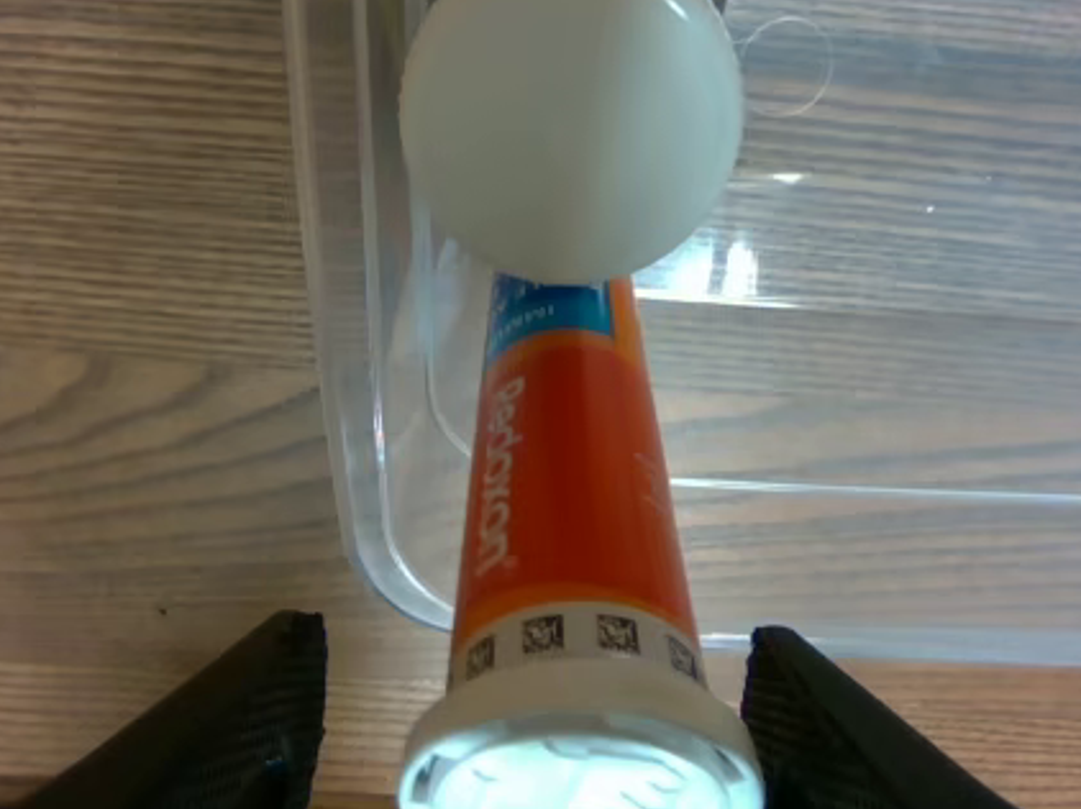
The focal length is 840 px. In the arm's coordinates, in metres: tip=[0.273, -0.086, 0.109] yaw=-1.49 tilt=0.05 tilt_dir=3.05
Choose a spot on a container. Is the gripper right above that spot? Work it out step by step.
Container: at (997, 305)
Where the gripper would land: (533, 264)
Offset right in the picture ≈ 0.114 m
Offset up in the picture ≈ -0.009 m
Picture right, in the arm's axes = (cos(yaw), sin(yaw)) = (cos(-1.49), sin(-1.49)) = (0.081, -0.997)
Picture up, in the arm's axes = (-sin(yaw), cos(yaw)) = (0.997, 0.081)
Move = offset right * picture right + offset up * picture up = 0.114 * (0.081, -0.997) + (-0.009) * (0.997, 0.081) = (0.000, -0.114) m
Target = tip + move = (0.273, -0.086) + (0.000, -0.114) = (0.273, -0.200) m
Length of the move = sqrt(0.000^2 + (-0.114)^2) = 0.114 m
Lined up (within 0.02 m)? 0.114 >= 0.02, so no
